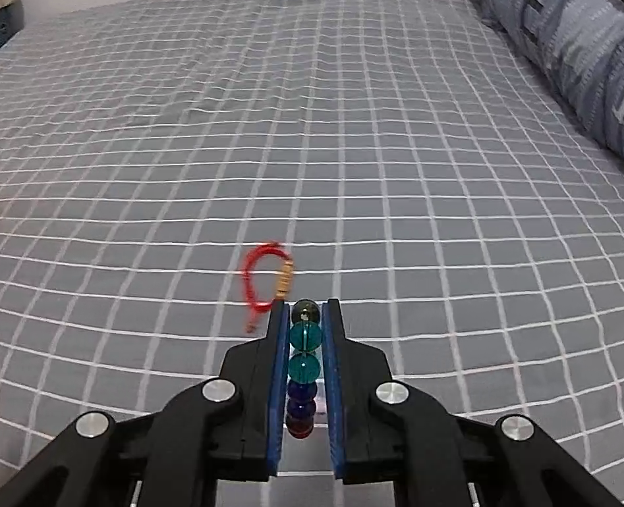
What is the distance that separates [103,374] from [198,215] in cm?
20.4

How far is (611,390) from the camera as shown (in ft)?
0.872

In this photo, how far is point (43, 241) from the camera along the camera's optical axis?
0.398 m

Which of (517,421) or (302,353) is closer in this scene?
(517,421)

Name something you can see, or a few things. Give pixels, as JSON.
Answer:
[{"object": "multicoloured bead bracelet", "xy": [302, 378]}]

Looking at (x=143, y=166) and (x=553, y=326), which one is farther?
(x=143, y=166)

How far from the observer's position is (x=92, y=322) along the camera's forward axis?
12.87 inches

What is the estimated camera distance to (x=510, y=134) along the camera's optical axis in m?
0.553

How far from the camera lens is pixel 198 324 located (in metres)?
0.332

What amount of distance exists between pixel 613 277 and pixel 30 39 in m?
1.424

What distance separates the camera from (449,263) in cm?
37.5

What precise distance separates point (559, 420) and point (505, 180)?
1.022 feet

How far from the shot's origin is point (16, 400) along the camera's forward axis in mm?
266

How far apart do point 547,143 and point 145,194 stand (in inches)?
22.96

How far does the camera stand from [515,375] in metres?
0.291

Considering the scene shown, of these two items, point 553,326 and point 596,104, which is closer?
point 553,326

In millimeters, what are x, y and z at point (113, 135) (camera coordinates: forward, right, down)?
(564, -313, -180)

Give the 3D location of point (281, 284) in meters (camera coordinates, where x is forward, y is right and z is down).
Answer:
(0.357, -0.027, 0.027)
